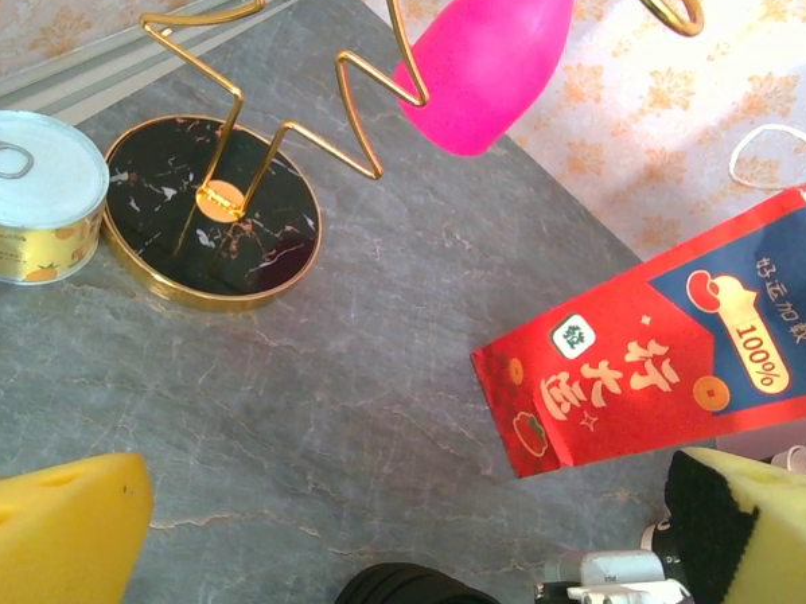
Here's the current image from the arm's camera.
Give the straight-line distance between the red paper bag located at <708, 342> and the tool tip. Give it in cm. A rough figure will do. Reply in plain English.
The straight-line distance between the gripper tips and the red paper bag located at <708, 342> is 28 cm.
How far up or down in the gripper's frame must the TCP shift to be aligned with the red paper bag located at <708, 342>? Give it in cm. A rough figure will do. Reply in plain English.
For the arm to point straight at the red paper bag located at <708, 342>, its up/down shift in the end effector's frame is 9 cm down.
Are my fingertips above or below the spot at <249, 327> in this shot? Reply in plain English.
The fingertips appear below the spot at <249, 327> in the shot.
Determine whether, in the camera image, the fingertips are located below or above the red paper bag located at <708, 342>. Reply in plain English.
In the camera image, the fingertips are below the red paper bag located at <708, 342>.
